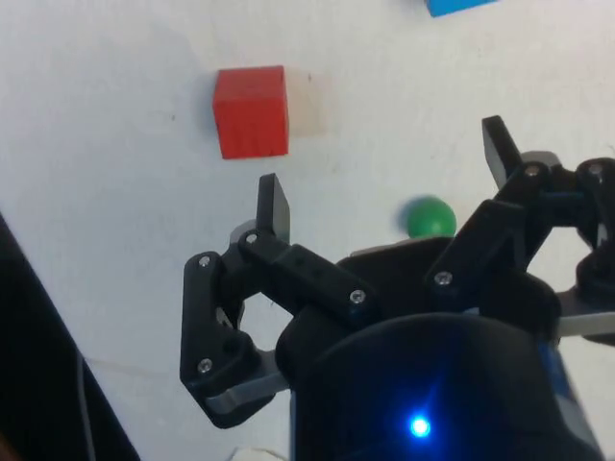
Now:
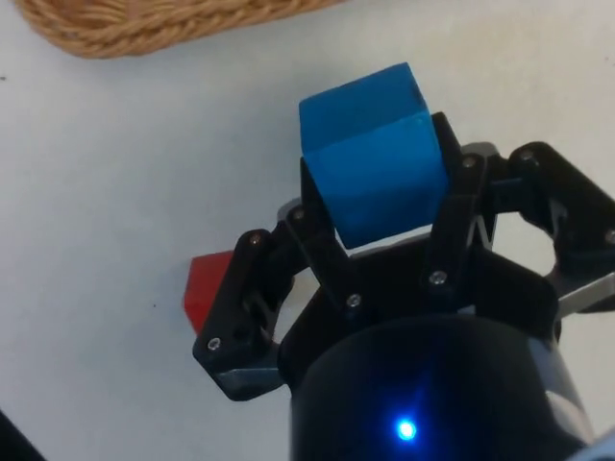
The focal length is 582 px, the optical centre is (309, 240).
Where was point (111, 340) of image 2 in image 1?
[126, 150]
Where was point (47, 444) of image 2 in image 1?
[43, 255]
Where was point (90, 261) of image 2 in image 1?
[121, 60]
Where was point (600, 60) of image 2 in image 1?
out of view
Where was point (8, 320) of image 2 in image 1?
[29, 113]
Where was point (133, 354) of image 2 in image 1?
[144, 168]
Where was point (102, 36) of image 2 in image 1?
out of view
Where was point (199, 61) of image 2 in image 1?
out of view
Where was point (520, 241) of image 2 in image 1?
[517, 97]
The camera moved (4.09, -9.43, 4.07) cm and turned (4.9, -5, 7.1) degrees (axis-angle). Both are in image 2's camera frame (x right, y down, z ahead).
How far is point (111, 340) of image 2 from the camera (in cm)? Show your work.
Match in image 1: (126, 150)
Lens distortion: small
Corrected for the turn = (126, 150) rotated by (-4.9, 5, -7.1) degrees = (175, 221)
Parallax in y = 221 - 340 = -119 px
Pixels from centre = 221 - 240 = -19 px
Depth = (focal length · move down - pixels from centre · move ahead) / parallax = (582 · (-9.43) - (-19) · 4.07) / (-119) = (-5488.26 - (-77.33)) / (-119) = -5410.93 / (-119) = 45.5 cm
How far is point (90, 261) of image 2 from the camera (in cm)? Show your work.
Match in image 1: (121, 60)
Lens distortion: small
Corrected for the turn = (121, 60) rotated by (-4.9, 5, -7.1) degrees = (162, 137)
Parallax in y = 137 - 261 = -124 px
Pixels from centre = 137 - 240 = -103 px
Depth = (focal length · move down - pixels from centre · move ahead) / parallax = (582 · (-9.43) - (-103) · 4.07) / (-124) = (-5488.26 - (-419.21)) / (-124) = -5069.05 / (-124) = 40.9 cm
